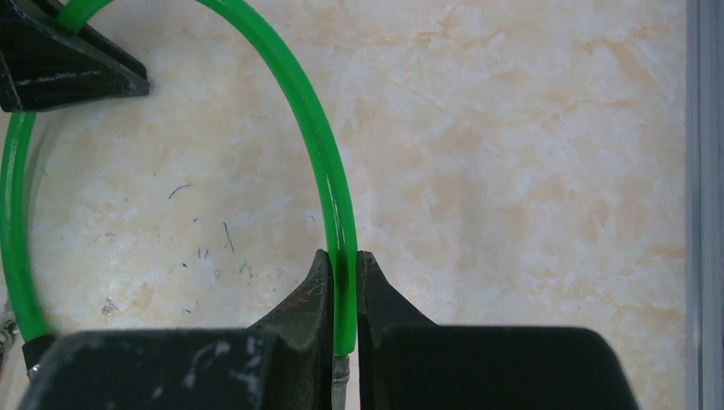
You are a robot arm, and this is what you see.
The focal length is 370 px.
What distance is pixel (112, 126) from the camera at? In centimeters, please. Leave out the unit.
29.2
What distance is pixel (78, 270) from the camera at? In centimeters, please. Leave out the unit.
27.4
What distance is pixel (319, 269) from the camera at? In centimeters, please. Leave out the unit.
11.9
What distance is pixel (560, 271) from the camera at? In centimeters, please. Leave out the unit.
29.6
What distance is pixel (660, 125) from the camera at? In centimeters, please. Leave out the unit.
32.1
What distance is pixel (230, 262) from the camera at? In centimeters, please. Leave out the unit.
28.2
